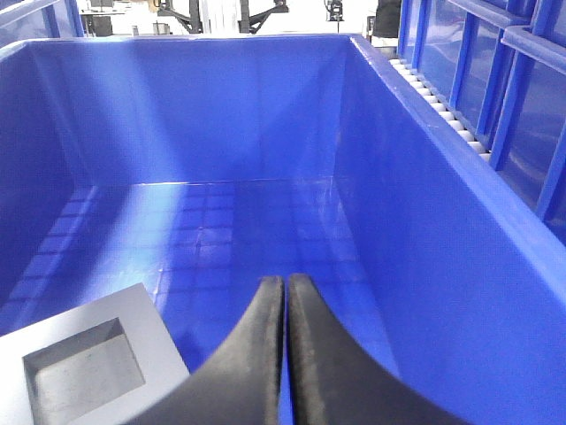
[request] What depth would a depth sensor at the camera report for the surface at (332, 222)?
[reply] 17.9 inches
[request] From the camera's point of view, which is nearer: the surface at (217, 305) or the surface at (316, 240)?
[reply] the surface at (217, 305)
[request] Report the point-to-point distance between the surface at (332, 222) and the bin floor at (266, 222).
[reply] 2.7 inches
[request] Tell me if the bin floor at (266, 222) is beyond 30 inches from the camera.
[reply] no
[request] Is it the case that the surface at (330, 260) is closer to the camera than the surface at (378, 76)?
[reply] no
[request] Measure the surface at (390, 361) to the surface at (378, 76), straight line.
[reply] 8.5 inches
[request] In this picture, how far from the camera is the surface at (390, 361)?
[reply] 12.2 inches
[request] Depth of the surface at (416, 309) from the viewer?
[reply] 10.6 inches
